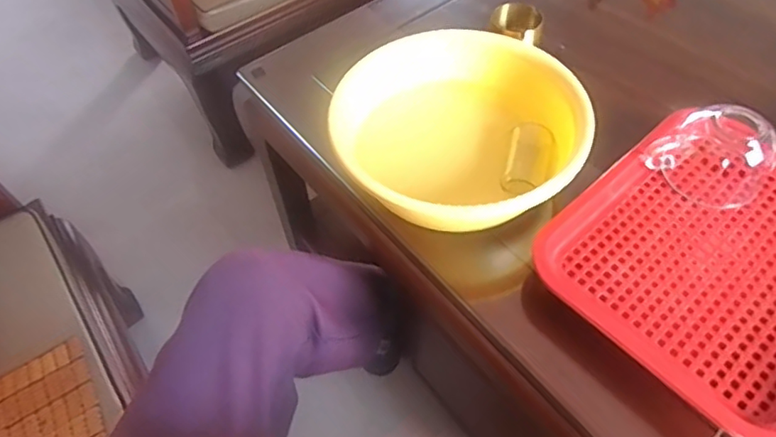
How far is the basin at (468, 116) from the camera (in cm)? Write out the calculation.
Opposite edges: (326, 126), (595, 126)
True span ≈ 33.2 cm
Apparent span = 595 - 326 = 269 px
Focal length ≈ 570 px
Depth = focal length * true span / apparent span = 570 * 33.2 / 269 = 70.3 cm
